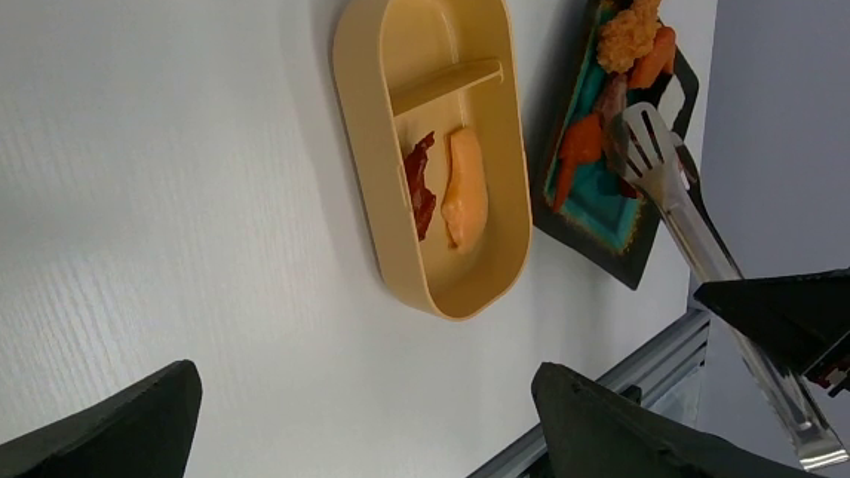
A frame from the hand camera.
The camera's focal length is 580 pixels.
distance from the food at (466, 198) to the tray at (423, 49) is roughly 9.2 centimeters
At its longest, the food at (466, 198) measures roughly 7.8 centimeters.
